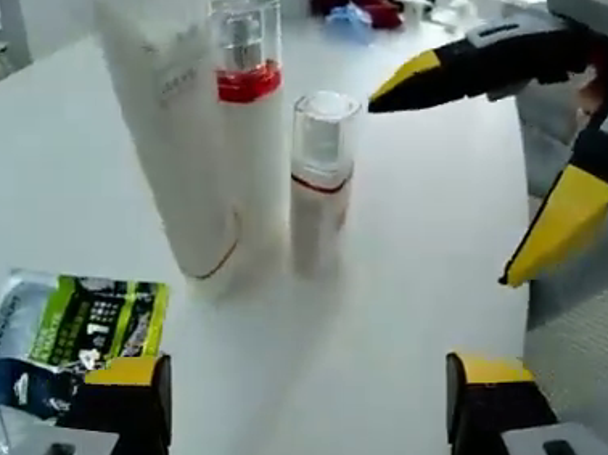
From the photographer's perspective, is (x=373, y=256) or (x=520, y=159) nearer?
(x=373, y=256)

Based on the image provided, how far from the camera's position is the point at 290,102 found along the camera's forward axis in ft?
1.368

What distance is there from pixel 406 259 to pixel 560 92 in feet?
4.383

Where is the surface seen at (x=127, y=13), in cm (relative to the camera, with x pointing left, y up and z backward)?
(5.7, 6.9, -8.4)

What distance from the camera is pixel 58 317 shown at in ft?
0.615

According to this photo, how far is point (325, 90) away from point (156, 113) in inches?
14.81

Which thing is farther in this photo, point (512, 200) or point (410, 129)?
point (410, 129)

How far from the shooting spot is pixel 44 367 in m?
0.160

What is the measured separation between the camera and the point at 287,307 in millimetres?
214

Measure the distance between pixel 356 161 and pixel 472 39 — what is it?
0.614 feet

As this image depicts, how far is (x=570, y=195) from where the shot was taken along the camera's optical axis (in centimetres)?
9.4

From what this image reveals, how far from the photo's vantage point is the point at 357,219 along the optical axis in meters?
0.273

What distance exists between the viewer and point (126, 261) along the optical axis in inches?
9.05

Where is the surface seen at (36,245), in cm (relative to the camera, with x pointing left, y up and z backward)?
(23.6, -1.9, -23.2)

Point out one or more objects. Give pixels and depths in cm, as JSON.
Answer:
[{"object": "white bench", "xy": [394, 365], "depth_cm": 18.8}, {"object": "flat sachet", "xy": [63, 340], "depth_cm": 17.7}]

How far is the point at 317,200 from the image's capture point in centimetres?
17.4

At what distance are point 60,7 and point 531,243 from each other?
9.367 feet

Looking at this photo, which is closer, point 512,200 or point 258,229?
point 258,229
